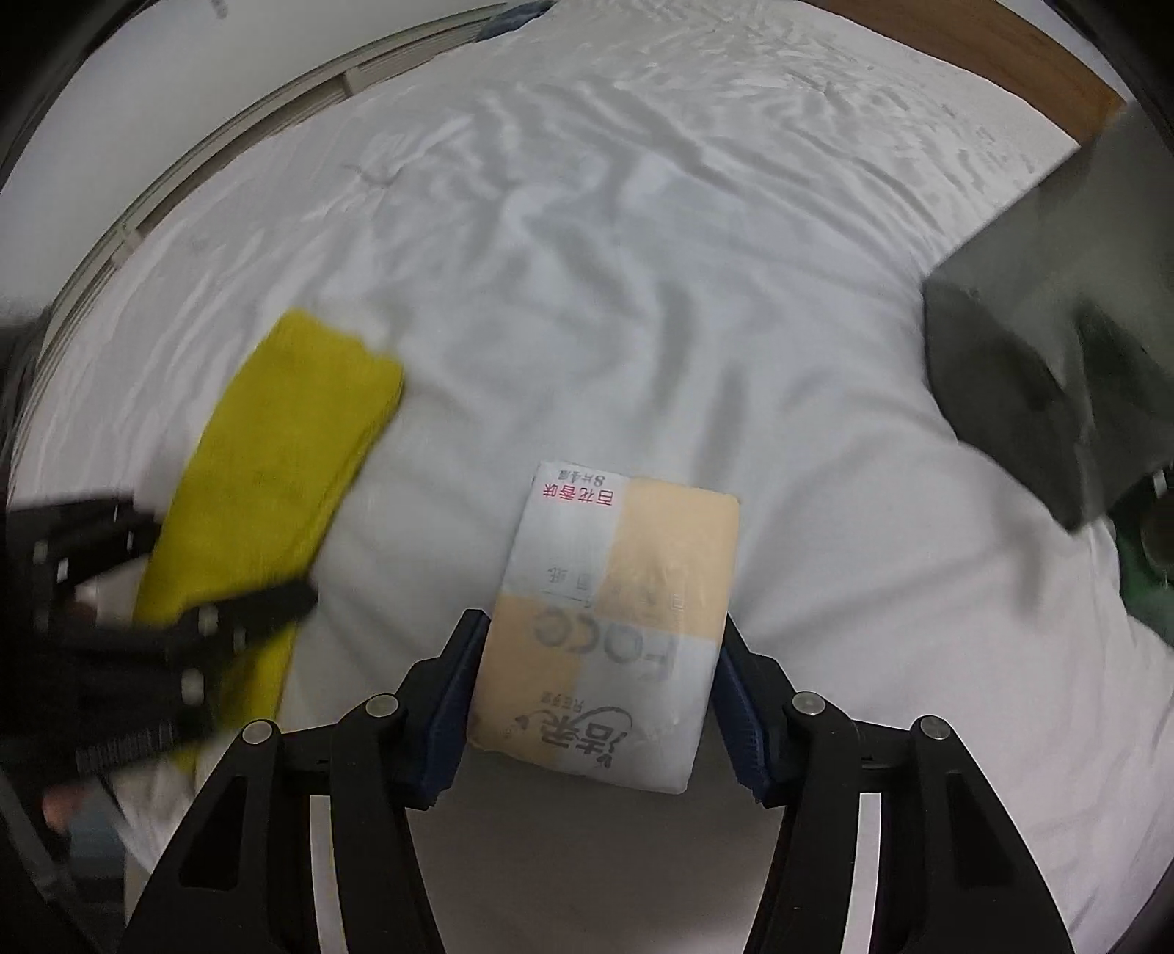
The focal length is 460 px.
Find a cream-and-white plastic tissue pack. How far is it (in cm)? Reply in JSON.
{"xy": [609, 614], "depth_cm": 9.6}
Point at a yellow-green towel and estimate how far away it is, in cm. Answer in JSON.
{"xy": [287, 439], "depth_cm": 13.9}
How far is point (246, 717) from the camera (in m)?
0.103
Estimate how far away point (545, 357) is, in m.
0.150
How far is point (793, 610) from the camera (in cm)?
11.5
